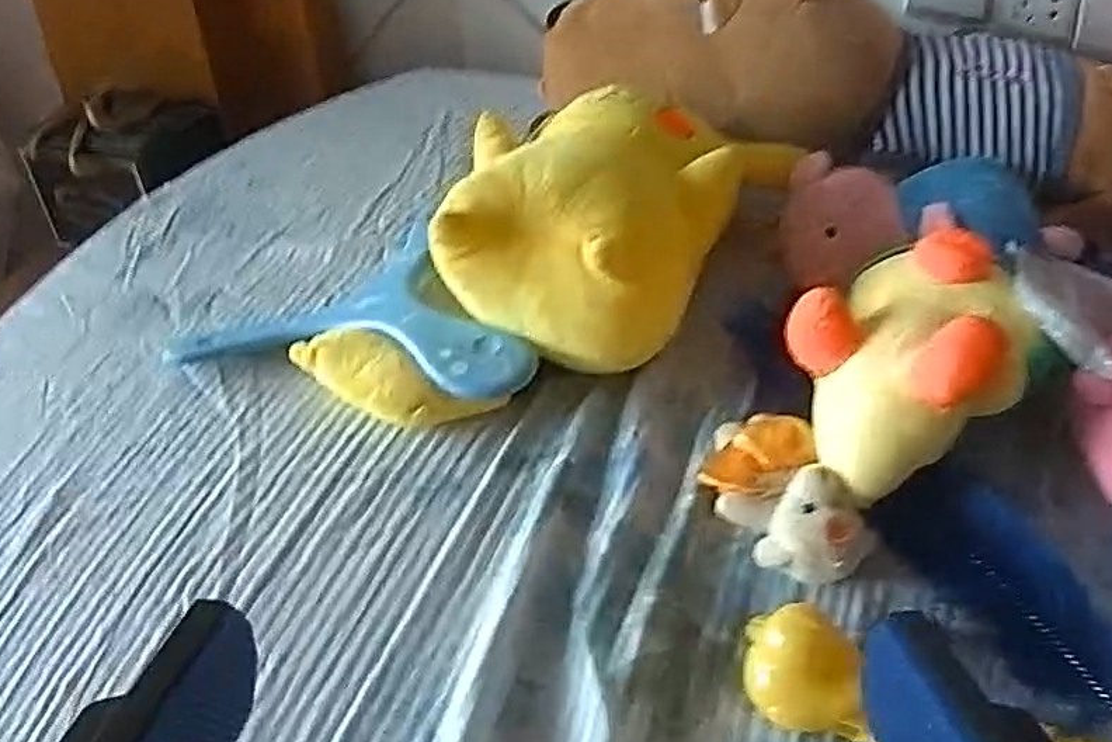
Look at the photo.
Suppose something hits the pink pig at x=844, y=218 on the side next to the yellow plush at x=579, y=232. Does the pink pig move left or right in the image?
Right

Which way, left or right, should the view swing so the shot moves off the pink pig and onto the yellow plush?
Left

